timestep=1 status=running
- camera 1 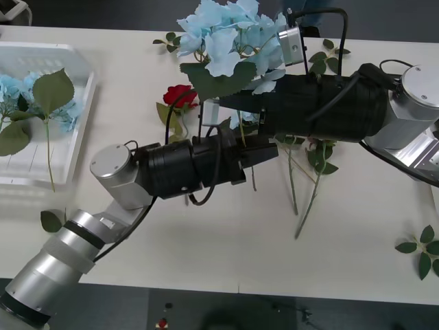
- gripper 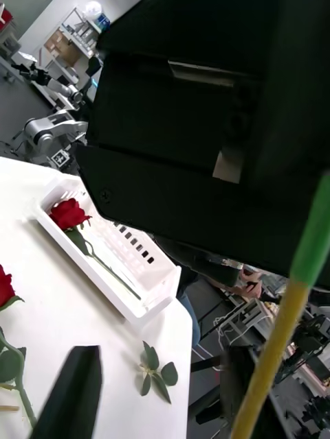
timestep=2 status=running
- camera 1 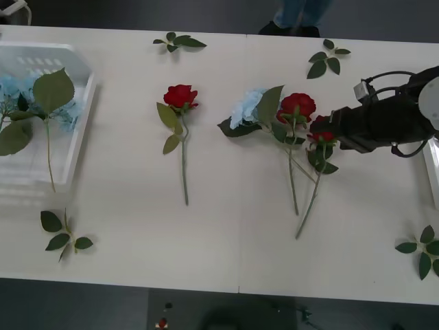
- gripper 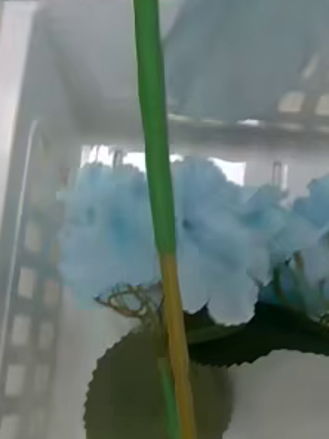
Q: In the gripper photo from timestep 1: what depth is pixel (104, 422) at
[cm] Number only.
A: 36
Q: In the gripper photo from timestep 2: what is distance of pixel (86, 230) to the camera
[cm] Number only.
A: 26
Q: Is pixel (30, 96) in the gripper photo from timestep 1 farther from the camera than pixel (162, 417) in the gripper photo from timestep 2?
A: Yes.
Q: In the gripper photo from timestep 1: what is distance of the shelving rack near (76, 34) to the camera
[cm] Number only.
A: 479
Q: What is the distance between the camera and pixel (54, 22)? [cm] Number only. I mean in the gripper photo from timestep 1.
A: 480
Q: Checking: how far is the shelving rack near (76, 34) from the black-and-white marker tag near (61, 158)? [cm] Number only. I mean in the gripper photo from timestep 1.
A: 428
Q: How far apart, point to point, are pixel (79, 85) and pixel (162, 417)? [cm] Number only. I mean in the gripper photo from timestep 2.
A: 21
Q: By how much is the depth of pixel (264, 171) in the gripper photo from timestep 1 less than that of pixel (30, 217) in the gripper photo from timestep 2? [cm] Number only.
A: 26
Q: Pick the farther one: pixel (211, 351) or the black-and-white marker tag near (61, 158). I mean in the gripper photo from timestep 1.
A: pixel (211, 351)
